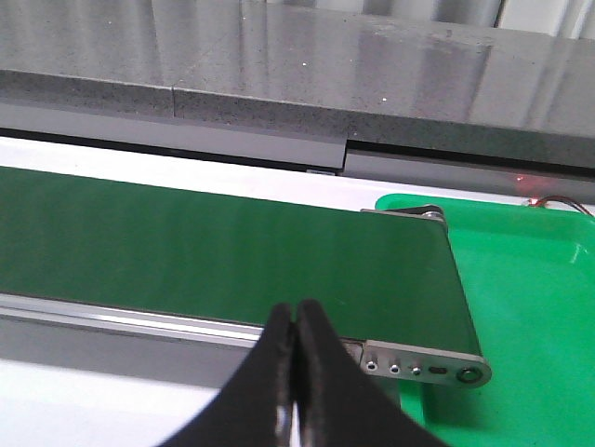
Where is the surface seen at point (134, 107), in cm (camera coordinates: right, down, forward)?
(-20.1, -13.2, 57.8)

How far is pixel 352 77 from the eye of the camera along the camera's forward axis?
66.9cm

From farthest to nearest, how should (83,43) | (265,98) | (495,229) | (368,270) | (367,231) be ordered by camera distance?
(83,43) → (265,98) → (495,229) → (367,231) → (368,270)

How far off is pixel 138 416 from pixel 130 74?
1.419 ft

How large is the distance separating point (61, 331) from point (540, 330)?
0.400 meters

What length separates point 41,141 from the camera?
0.629 m

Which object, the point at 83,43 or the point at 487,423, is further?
the point at 83,43

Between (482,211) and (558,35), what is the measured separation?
804 mm

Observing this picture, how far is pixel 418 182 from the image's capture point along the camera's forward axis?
2.039 feet

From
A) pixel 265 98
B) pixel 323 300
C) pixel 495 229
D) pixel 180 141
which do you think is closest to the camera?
pixel 323 300

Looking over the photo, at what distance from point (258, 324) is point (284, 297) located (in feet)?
0.101

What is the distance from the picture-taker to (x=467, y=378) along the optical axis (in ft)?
0.972

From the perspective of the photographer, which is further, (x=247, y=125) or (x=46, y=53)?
(x=46, y=53)

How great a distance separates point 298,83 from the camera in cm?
62.6

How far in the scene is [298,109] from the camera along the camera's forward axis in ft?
1.853

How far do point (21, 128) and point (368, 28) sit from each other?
68.0 cm

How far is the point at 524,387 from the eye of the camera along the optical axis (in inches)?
14.14

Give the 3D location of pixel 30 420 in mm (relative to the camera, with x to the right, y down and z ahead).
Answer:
(-177, 139, 309)

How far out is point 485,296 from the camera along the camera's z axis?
0.446 meters

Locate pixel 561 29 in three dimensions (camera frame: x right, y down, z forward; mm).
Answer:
(619, -425, 1071)

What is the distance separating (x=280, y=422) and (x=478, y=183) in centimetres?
60.5

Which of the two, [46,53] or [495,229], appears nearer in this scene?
[495,229]

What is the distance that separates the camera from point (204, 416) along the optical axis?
0.067 meters
